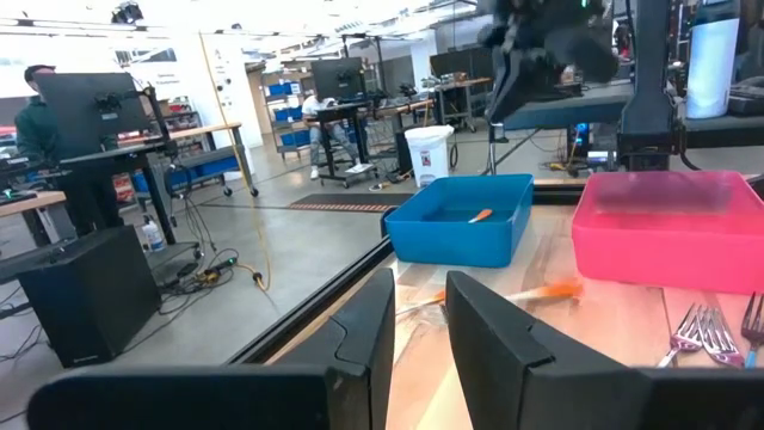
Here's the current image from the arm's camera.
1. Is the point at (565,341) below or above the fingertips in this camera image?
In the camera image, the point at (565,341) is below the fingertips.
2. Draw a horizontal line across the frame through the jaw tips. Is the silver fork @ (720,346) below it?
Yes.
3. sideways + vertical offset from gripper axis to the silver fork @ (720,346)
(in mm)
You'd move 274mm right and 158mm down.
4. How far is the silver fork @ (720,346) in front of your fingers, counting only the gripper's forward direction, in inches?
Something like 6.8in.
